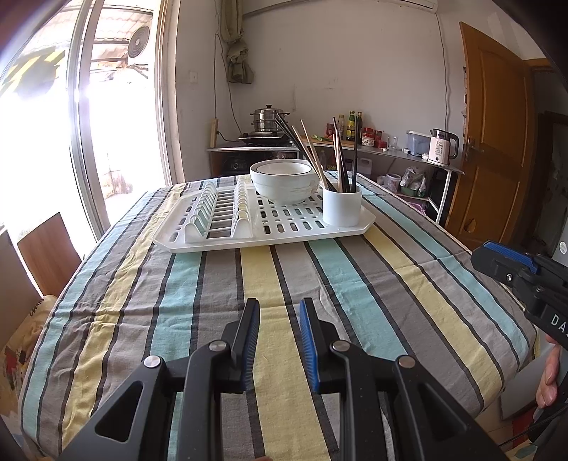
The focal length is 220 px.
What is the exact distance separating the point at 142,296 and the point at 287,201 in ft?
1.045

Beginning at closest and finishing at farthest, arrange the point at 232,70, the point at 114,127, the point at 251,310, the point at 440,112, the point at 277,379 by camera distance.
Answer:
the point at 251,310
the point at 277,379
the point at 440,112
the point at 232,70
the point at 114,127

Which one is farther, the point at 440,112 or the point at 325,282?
the point at 440,112

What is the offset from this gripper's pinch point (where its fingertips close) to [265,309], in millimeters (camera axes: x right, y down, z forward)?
(-17, 31, 97)

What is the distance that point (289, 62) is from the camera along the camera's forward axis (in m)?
1.337

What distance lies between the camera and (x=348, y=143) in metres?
1.278

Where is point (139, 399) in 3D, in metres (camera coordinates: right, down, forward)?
(-0.045, 0.048, 0.045)

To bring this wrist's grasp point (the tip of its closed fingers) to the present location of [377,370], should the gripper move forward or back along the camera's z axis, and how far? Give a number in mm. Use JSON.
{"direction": "back", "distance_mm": 63}

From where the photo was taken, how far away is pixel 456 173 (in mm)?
1080

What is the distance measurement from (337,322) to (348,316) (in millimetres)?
15

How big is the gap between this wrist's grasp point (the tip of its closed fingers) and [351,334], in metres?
0.108

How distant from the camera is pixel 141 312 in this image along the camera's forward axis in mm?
212

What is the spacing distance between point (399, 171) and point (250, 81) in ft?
4.923

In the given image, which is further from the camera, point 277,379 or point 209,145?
point 209,145

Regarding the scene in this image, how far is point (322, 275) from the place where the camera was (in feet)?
0.897

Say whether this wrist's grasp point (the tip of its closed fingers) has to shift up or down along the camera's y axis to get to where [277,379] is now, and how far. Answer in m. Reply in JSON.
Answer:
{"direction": "down", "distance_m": 0.075}

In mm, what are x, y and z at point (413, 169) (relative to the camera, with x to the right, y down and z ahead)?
(959, -573, 1308)

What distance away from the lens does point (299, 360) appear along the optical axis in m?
0.176

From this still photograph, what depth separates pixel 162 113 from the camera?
1072 millimetres

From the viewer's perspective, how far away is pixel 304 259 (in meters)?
0.301

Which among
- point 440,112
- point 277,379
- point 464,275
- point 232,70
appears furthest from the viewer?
point 232,70

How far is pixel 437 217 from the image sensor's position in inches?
49.16

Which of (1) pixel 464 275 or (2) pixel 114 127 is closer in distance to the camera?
(1) pixel 464 275

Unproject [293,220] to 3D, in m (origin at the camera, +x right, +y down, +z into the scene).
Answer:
(0.022, -0.049, 0.388)

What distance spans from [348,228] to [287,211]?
0.438 ft

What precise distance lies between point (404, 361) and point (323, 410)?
0.112 meters

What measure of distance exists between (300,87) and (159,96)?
1.108 meters
